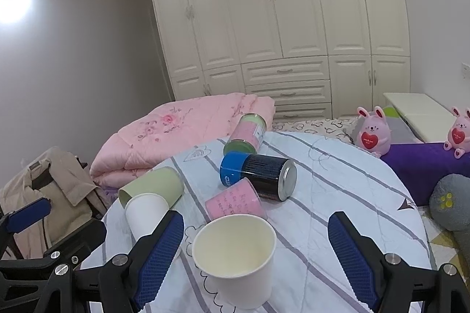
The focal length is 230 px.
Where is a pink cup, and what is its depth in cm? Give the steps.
Pixel: (239, 198)
Edges: (211, 219), (258, 197)
Span in the image = √((258 - 211)² + (219 - 197)²) = 52 px
Actual span ≈ 6.6 cm
Depth = focal length × actual span / span in the image = 230 × 6.6 / 52 = 29.2 cm
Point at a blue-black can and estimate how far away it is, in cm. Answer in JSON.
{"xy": [271, 176], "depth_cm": 31.6}
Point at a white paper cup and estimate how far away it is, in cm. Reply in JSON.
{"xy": [233, 249], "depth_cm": 20.1}
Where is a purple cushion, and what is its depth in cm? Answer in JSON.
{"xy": [419, 165], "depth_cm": 55.8}
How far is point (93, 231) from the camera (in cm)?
11.2
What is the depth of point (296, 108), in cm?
205.3
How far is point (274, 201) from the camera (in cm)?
34.1
